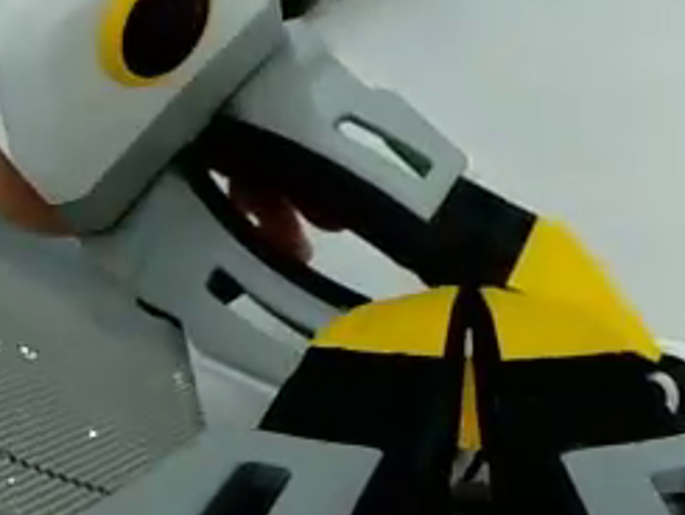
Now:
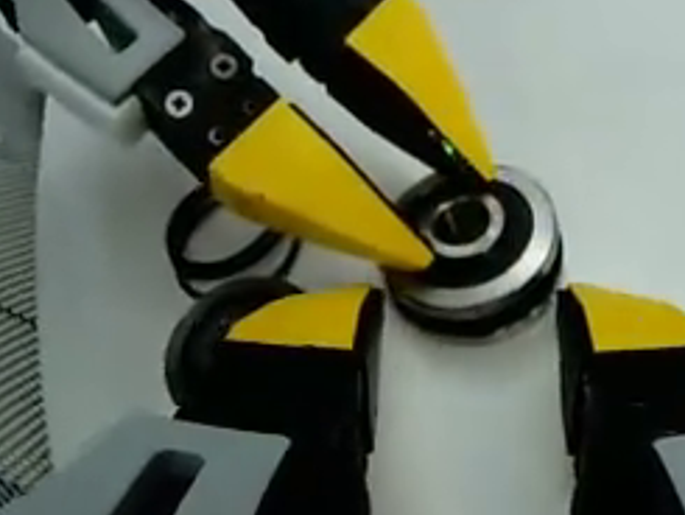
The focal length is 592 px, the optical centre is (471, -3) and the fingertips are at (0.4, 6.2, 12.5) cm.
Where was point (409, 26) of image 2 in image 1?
[561, 253]
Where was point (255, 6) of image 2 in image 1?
[405, 257]
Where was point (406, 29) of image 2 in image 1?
[559, 256]
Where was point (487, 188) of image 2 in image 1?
[657, 367]
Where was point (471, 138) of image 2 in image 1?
[632, 329]
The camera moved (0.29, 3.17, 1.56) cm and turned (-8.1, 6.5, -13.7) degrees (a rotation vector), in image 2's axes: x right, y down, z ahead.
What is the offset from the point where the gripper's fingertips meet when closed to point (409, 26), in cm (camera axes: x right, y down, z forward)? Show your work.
Same point in image 1: (561, 253)
Lens distortion: too large to triangulate
Depth ≈ 13.3 cm
Right of the camera = (x - centre x) × depth / focal length = (409 - 471) × 13.3 / 592 = -1.4 cm
Down from the camera = (y - centre y) × depth / focal length = (26 - (-3)) × 13.3 / 592 = 0.7 cm
Offset = (right, down, depth) - fingertips = (-1.4, 0.7, 13.3) - (0.4, 6.2, 12.5) = (-1.8, -5.5, 0.8) cm
Between the fingers? no
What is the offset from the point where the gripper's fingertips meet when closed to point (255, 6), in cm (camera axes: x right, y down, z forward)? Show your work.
Same point in image 1: (405, 257)
Lens distortion: too large to triangulate
Depth ≈ 13.3 cm
Right of the camera ≈ -5.1 cm
Down from the camera ≈ 0.2 cm
Offset = (right, down, depth) - fingertips = (-5.1, 0.2, 13.3) - (0.4, 6.2, 12.5) = (-5.5, -6.0, 0.8) cm
Between the fingers? no
